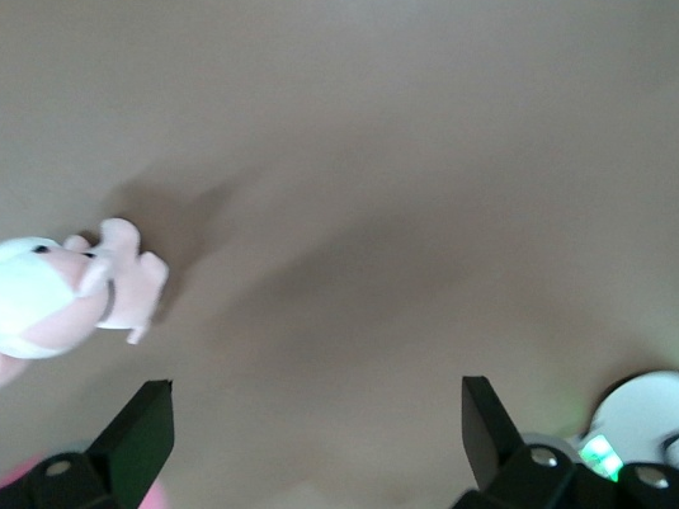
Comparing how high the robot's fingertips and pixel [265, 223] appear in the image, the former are lower.
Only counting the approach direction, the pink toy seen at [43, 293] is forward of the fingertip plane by 25 cm.
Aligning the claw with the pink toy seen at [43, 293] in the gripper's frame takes 25 cm left and 4 cm down.
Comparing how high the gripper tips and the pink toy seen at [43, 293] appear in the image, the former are lower.
